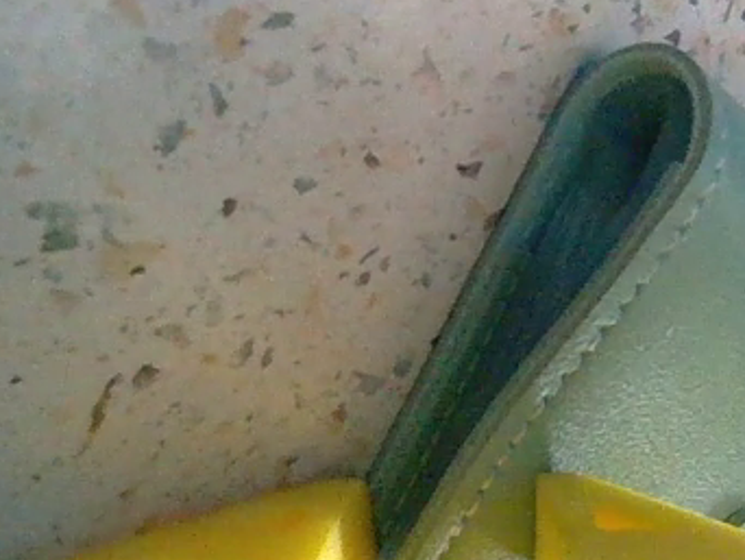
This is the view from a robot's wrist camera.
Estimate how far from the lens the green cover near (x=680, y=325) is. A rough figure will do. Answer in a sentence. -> Seen from the camera, the green cover lies at a depth of 9 cm.
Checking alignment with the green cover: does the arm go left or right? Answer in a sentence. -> Relative to my fingers, the green cover is on my right.
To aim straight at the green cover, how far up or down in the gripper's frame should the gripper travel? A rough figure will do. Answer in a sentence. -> Measured in the wrist cam image, the green cover's vertical distance from the end effector's aim line is 2 cm up.
